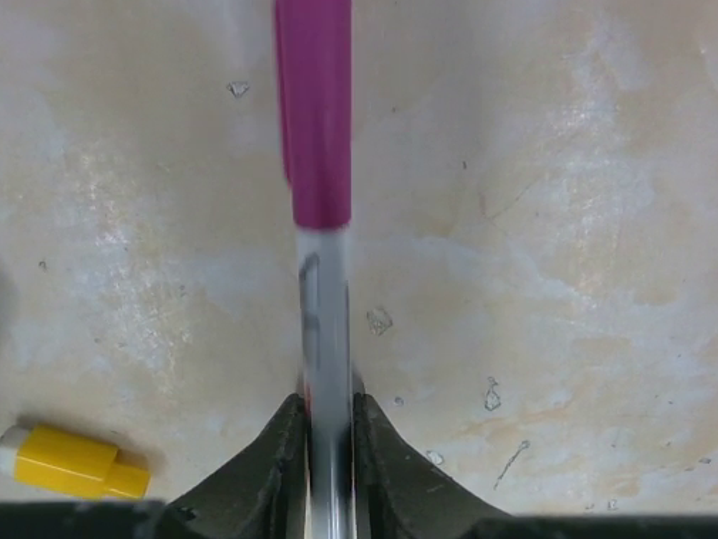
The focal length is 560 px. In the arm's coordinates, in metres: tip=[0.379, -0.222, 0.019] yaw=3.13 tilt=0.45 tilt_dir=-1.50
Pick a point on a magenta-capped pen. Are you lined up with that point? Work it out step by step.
Magenta-capped pen: pixel (310, 23)
Going straight down, the gripper lands at: (332, 409)
Gap right in the picture ≈ -0.003 m
Gap up in the picture ≈ 0.091 m
Picture right, in the arm's axes = (cos(yaw), sin(yaw)) = (cos(3.13), sin(3.13)) = (-1.000, 0.012)
Picture up, in the arm's axes = (-sin(yaw), cos(yaw)) = (-0.012, -1.000)
Move = gap right × picture right + gap up × picture up = -0.003 × (-1.000, 0.012) + 0.091 × (-0.012, -1.000) = (0.002, -0.091) m
New position = tip + move = (0.379, -0.222) + (0.002, -0.091) = (0.381, -0.313) m
Length of the move = √(0.002² + (-0.091)²) = 0.091 m
Lined up (within 0.02 m)? 0.091 ≥ 0.02, so no
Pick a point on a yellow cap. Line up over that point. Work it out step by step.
Yellow cap: pixel (57, 461)
Going straight down, the gripper lands at: (332, 409)
Gap right in the picture ≈ -0.075 m
Gap up in the picture ≈ -0.013 m
Picture right, in the arm's axes = (cos(yaw), sin(yaw)) = (cos(3.13), sin(3.13)) = (-1.000, 0.012)
Picture up, in the arm's axes = (-sin(yaw), cos(yaw)) = (-0.012, -1.000)
Move = gap right × picture right + gap up × picture up = -0.075 × (-1.000, 0.012) + (-0.013) × (-0.012, -1.000) = (0.075, 0.012) m
New position = tip + move = (0.379, -0.222) + (0.075, 0.012) = (0.454, -0.210) m
Length of the move = √(0.075² + 0.012²) = 0.076 m
Lined up before moving (within 0.02 m)? 0.076 ≥ 0.02, so no
